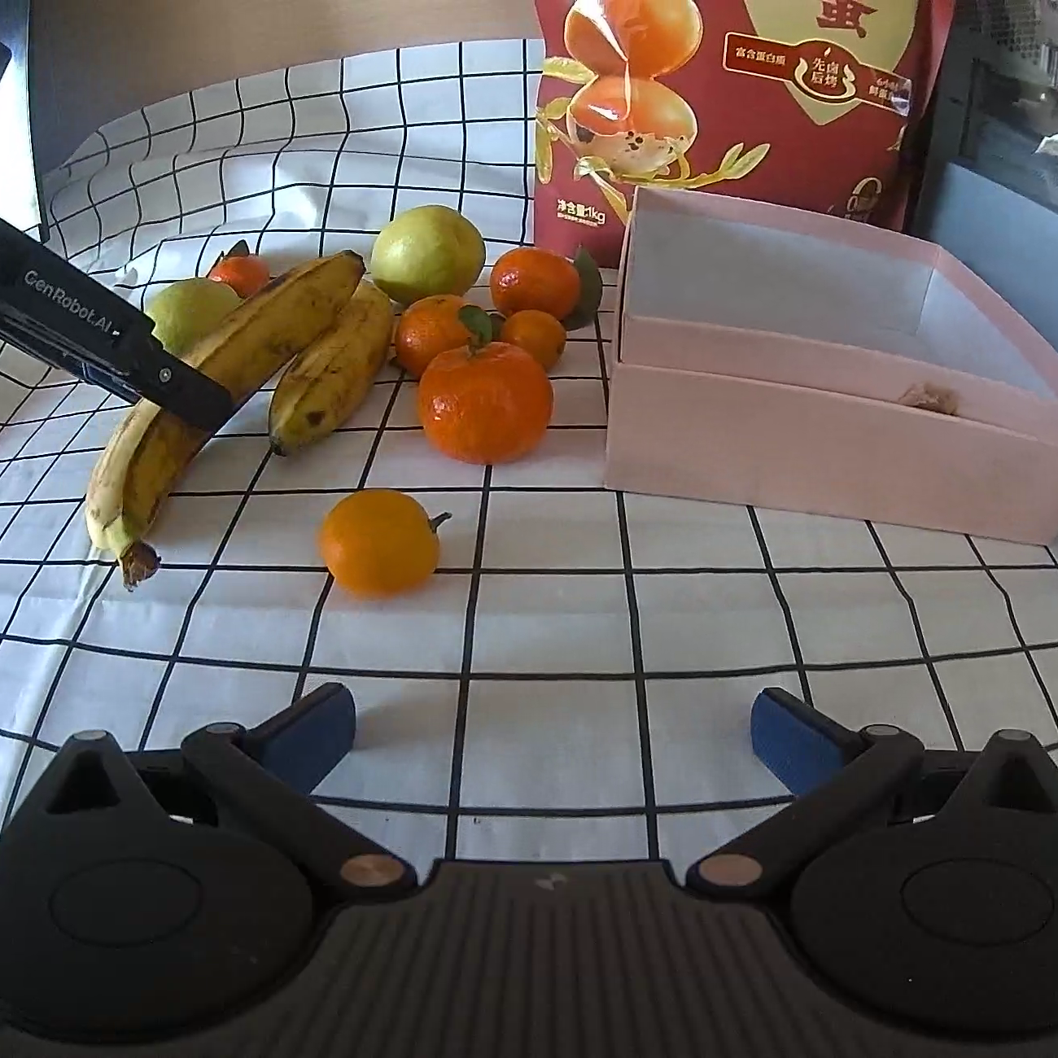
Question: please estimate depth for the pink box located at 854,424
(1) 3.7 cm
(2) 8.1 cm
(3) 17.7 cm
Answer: (3) 17.7 cm

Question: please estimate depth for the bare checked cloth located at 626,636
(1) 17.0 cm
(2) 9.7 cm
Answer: (1) 17.0 cm

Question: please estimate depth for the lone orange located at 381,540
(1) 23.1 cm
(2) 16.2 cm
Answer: (2) 16.2 cm

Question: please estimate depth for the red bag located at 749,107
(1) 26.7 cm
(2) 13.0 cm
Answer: (1) 26.7 cm

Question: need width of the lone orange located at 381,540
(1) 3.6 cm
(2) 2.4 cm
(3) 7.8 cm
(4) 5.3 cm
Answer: (1) 3.6 cm

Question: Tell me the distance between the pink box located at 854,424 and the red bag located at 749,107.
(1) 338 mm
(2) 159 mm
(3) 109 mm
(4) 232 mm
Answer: (4) 232 mm

